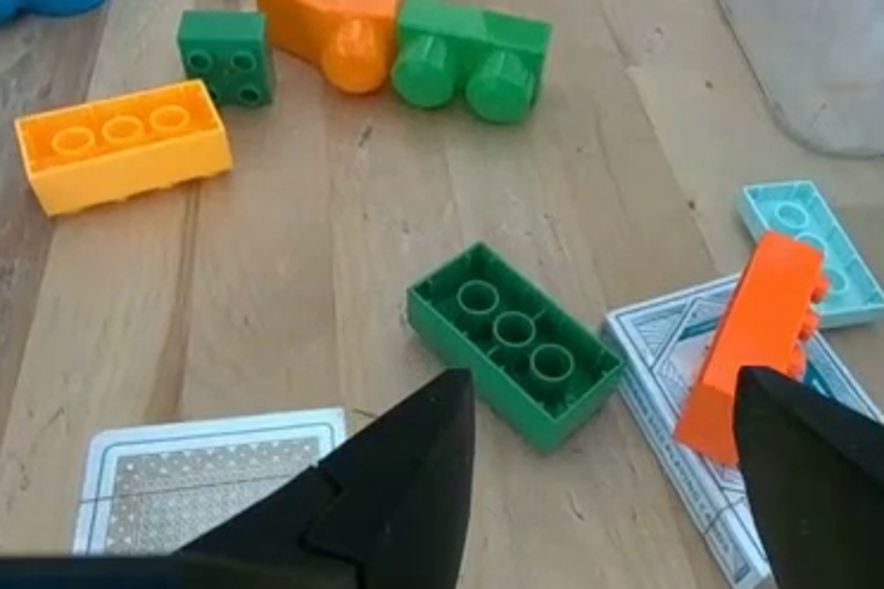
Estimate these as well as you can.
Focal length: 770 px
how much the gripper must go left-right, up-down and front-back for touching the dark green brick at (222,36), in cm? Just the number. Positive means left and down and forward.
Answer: [+12.9, -3.5, +20.9]
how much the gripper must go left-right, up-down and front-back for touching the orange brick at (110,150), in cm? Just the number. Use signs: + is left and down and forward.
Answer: [+15.6, +0.0, +16.5]
